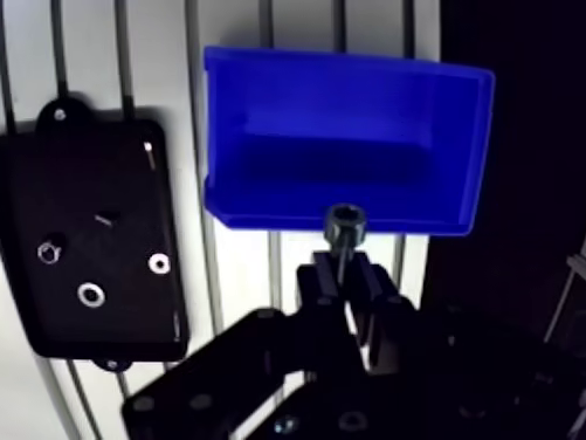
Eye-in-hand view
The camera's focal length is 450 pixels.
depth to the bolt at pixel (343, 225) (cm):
15.7
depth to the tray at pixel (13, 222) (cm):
31.4
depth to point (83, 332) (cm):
35.8
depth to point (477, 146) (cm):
25.1
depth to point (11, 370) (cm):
36.4
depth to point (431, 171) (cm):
31.6
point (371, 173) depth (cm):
32.4
